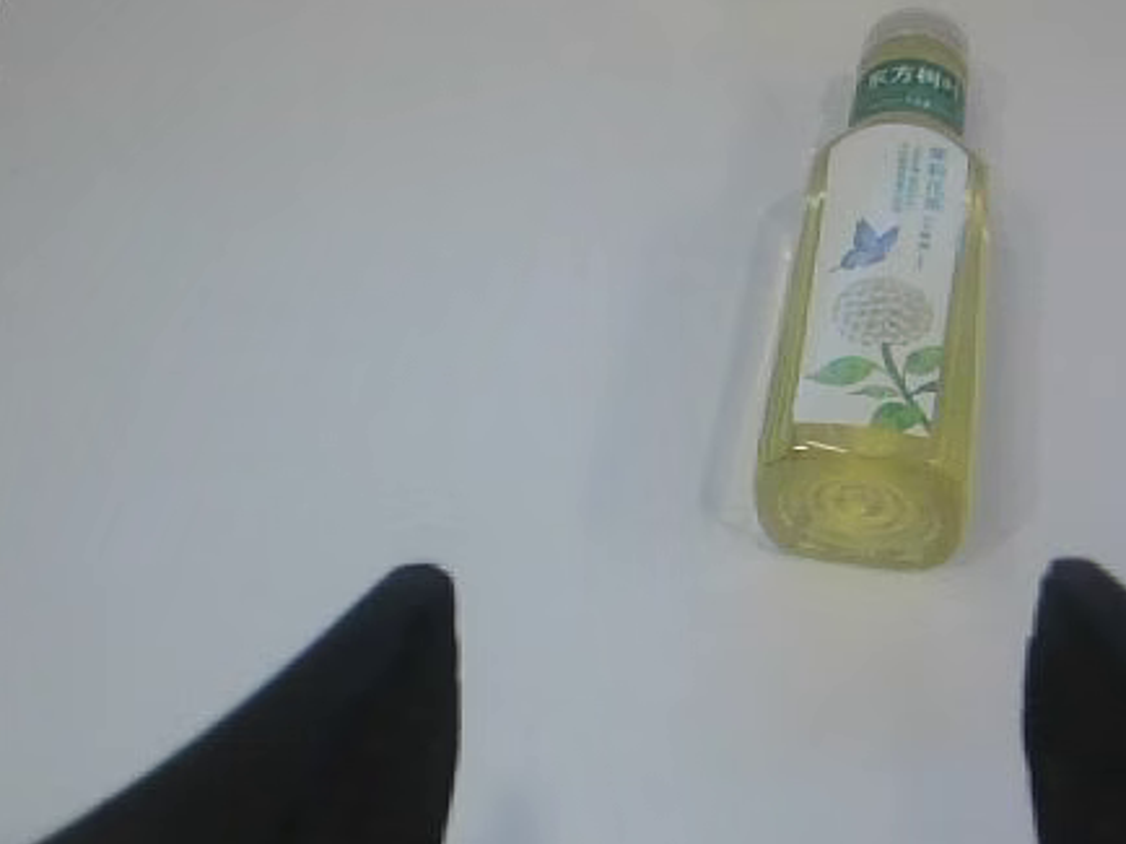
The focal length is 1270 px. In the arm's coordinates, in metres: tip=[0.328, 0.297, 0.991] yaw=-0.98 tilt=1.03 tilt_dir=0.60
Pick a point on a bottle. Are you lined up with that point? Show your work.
Bottle: pixel (886, 344)
Going straight down, the gripper lands: below the image
Offset right in the image ≈ 0.042 m
Offset up in the image ≈ 0.166 m
Image right, in the arm's axes = (cos(yaw), sin(yaw)) = (cos(-0.98), sin(-0.98)) = (0.557, -0.830)
Image up, in the arm's axes = (-sin(yaw), cos(yaw)) = (0.830, 0.557)
Move = offset right · image right + offset up · image up = 0.042 · (0.557, -0.830) + 0.166 · (0.830, 0.557) = (0.161, 0.058) m
Target = tip + move = (0.328, 0.297) + (0.161, 0.058) = (0.489, 0.355) m
Distance to move = √(0.161² + 0.058²) = 0.171 m
Lined up (within 0.02 m)? 0.171 ≥ 0.02, so no
